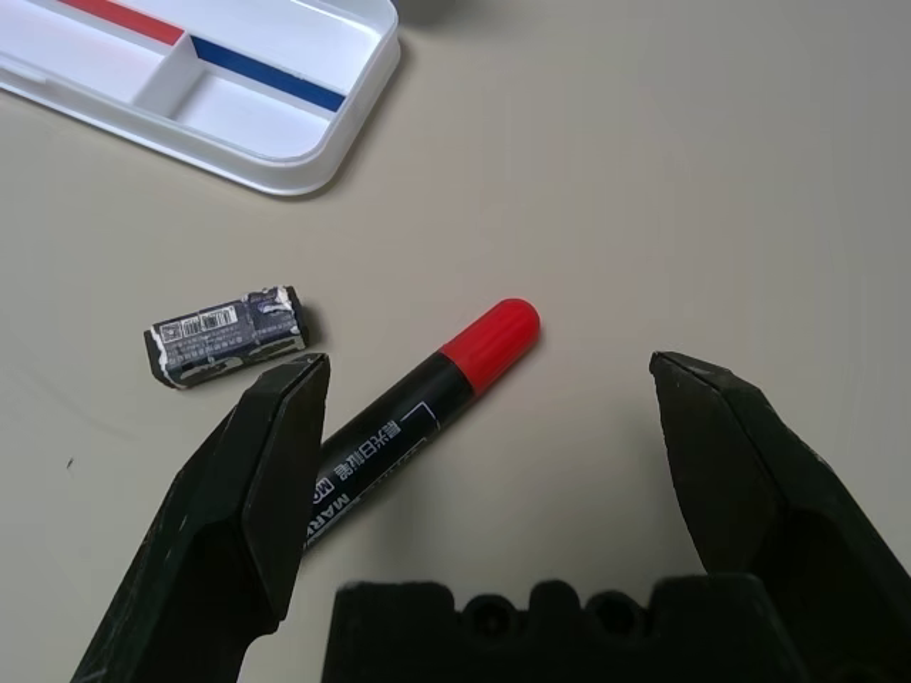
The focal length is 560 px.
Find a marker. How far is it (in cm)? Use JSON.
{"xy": [393, 427], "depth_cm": 15.4}
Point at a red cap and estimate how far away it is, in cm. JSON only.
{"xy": [504, 333], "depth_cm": 16.8}
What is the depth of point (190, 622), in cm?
6.9
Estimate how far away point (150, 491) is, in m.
0.148
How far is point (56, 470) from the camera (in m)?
0.148
